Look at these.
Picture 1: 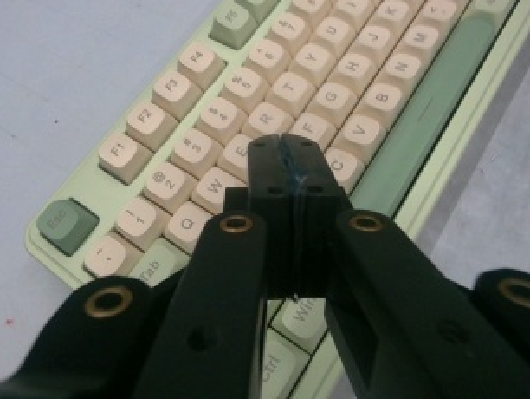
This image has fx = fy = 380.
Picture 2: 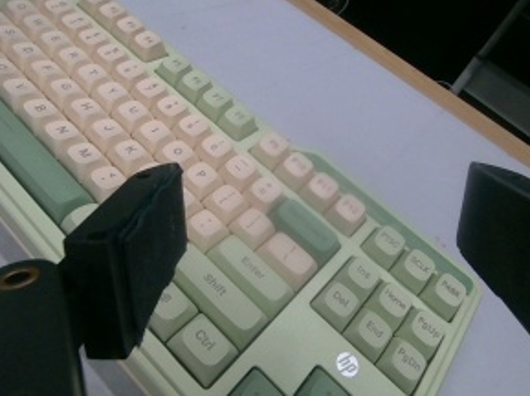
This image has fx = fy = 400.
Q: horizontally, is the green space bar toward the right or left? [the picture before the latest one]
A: right
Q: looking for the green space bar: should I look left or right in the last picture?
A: left
